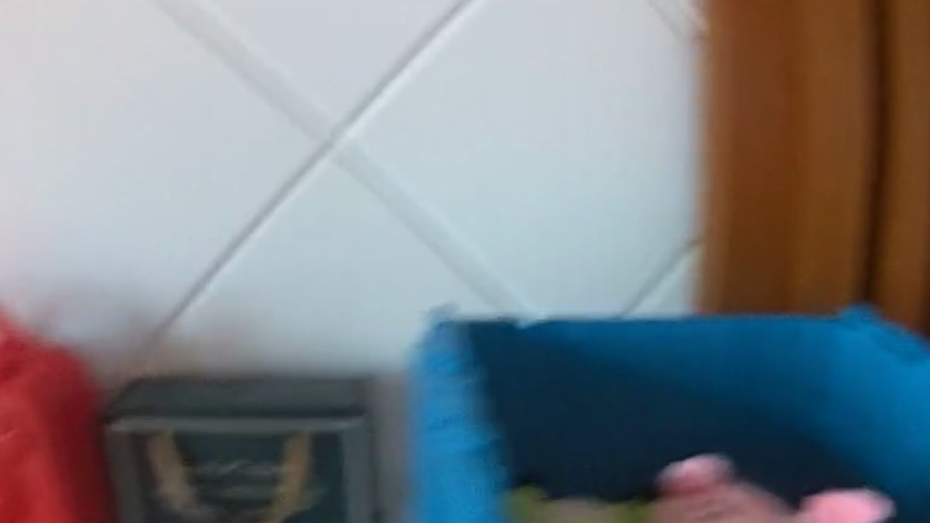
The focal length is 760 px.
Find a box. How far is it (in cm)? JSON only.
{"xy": [222, 470], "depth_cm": 75.9}
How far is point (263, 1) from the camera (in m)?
0.77
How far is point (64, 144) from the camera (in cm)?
79.4
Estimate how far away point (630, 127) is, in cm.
85.7
